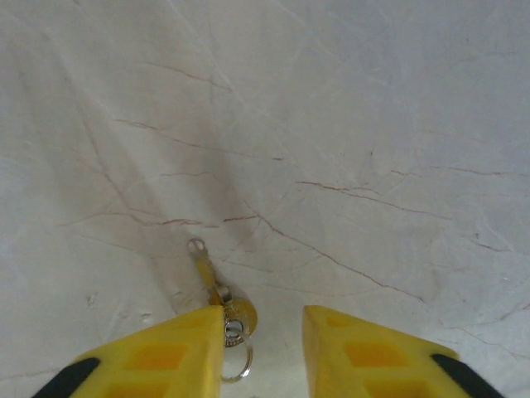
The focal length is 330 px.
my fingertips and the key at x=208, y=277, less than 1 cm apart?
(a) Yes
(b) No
(b)
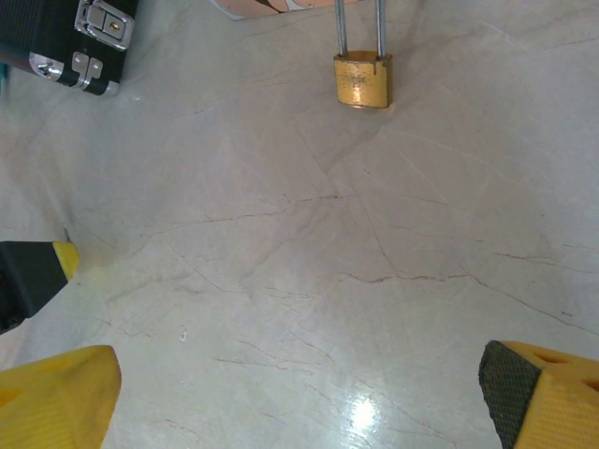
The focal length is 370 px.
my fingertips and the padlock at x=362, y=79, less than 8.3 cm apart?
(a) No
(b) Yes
(a)
